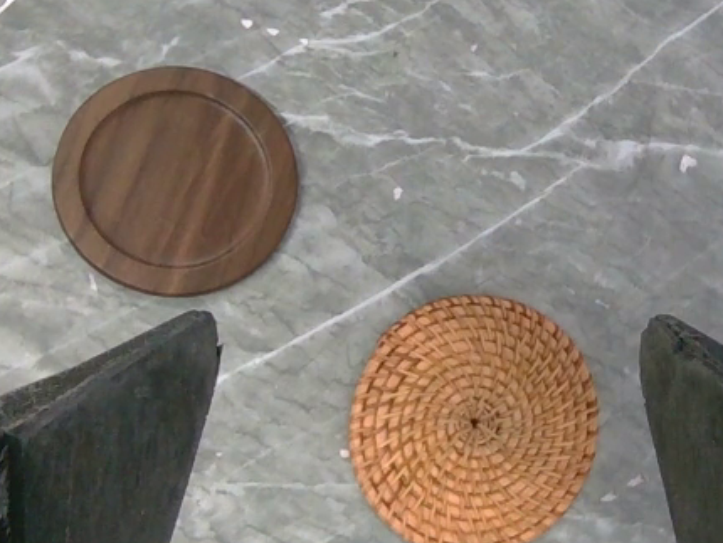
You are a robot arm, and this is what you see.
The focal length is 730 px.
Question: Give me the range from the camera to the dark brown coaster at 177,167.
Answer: 28.1 cm

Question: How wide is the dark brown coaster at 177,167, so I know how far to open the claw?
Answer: 8.9 cm

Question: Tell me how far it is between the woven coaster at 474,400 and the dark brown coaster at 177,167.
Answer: 15.1 cm

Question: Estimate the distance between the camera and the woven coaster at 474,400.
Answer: 30.3 cm

